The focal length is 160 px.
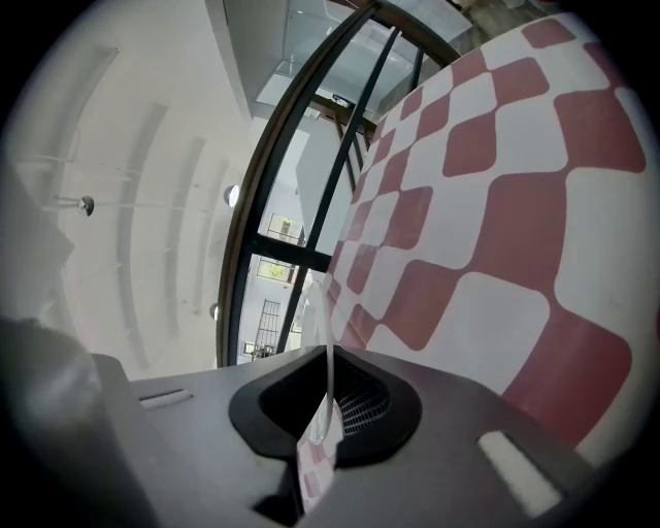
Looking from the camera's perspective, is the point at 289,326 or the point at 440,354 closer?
the point at 440,354

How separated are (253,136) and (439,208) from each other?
3.777 meters

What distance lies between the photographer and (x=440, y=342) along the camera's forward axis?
10.6cm

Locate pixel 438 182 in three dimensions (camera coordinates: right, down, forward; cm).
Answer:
(12.2, -9.5, 14.2)

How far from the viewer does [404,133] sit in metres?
0.216

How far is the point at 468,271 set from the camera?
10.0cm

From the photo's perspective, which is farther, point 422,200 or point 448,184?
point 422,200

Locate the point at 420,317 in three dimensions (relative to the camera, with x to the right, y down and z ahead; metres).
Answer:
(0.086, 0.048, 0.134)

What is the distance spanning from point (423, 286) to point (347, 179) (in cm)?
200.6

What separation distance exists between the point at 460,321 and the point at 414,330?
47 mm

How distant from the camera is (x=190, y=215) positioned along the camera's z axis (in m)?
2.947

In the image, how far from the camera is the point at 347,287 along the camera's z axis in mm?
288

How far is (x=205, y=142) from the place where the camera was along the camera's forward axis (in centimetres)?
237.1

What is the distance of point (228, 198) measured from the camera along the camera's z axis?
280.1cm

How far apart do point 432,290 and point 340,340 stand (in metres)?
0.184

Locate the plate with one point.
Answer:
[330, 361]

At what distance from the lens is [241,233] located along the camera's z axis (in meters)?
0.386

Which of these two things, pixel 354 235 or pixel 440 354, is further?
pixel 354 235
